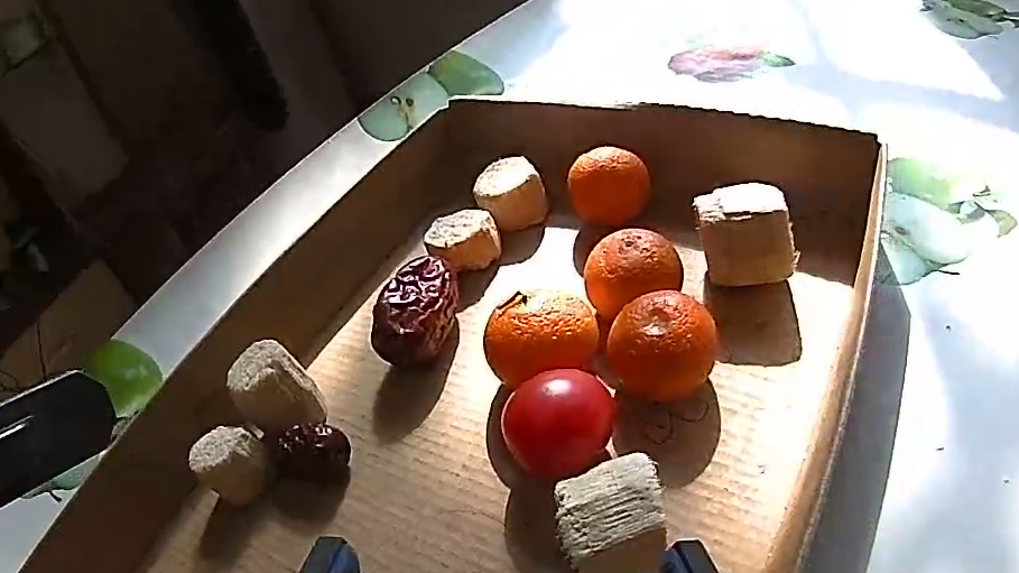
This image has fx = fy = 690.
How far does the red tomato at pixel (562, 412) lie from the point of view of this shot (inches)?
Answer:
Its depth is about 7.2 inches.
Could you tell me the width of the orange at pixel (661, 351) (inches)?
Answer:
I'd say 1.2 inches.
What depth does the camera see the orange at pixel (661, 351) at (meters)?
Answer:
0.191 meters or so.
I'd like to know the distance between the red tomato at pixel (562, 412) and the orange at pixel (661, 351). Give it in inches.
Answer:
About 1.4 inches apart.
